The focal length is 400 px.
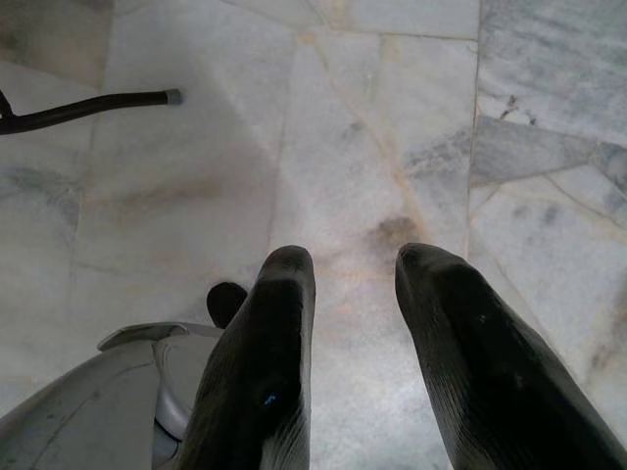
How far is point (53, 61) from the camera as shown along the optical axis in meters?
0.74

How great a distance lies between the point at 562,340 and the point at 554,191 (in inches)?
9.98

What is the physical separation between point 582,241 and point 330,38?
0.57 metres

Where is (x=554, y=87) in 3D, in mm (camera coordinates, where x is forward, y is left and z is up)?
(692, -428, 250)

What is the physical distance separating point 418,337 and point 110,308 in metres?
0.70

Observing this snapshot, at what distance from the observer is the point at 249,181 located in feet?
2.23

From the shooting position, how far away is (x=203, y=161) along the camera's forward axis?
68.7cm

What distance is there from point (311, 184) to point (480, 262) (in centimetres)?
31.8

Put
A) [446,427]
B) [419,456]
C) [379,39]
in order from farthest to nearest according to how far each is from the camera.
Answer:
[379,39], [419,456], [446,427]

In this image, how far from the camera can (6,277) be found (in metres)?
0.68

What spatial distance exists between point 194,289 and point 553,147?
2.184 feet

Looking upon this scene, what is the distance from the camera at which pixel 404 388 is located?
0.64 meters

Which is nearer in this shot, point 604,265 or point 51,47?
point 604,265

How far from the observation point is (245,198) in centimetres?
67.8

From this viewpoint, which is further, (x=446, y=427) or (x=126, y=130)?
(x=126, y=130)

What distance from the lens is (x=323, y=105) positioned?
693 millimetres

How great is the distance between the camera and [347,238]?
2.197 feet

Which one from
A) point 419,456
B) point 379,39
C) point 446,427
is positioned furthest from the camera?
point 379,39

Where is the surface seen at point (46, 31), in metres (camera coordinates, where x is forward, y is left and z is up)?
(0.767, 0.518, 0.385)

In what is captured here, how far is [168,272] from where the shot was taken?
66.6cm

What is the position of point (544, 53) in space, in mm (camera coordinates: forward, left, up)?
(698, -414, 314)

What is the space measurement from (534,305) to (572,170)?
0.797 feet
